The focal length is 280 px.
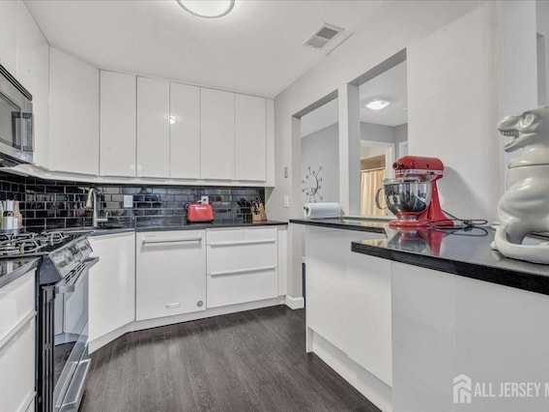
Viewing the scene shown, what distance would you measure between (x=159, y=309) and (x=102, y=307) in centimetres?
48

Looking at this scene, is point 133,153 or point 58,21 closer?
point 58,21

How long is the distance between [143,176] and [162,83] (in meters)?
0.94

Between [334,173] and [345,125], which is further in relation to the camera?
[334,173]

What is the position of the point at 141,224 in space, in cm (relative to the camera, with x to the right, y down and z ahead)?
(-131, 18, 276)

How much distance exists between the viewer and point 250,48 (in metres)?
2.27

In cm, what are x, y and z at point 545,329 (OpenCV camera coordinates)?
(48, 22, 51)

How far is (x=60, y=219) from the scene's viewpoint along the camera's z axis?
8.07 ft

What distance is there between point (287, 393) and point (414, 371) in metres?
1.07

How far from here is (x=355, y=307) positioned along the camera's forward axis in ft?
5.18

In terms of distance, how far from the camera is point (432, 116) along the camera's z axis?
1545 millimetres

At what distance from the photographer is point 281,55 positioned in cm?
239

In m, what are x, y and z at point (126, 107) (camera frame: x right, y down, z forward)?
(-1.38, -0.92, 2.62)

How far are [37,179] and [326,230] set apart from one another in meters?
2.37

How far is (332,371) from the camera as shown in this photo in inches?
71.6

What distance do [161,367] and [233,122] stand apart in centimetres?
235

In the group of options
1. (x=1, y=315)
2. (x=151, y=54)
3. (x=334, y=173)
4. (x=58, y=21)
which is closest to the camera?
(x=1, y=315)

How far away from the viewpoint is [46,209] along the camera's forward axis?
237cm

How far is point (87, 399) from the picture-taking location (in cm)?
156

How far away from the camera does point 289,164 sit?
3004mm

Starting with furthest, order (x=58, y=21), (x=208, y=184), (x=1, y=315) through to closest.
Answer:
(x=208, y=184) > (x=58, y=21) > (x=1, y=315)

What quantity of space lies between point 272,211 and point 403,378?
2637 mm
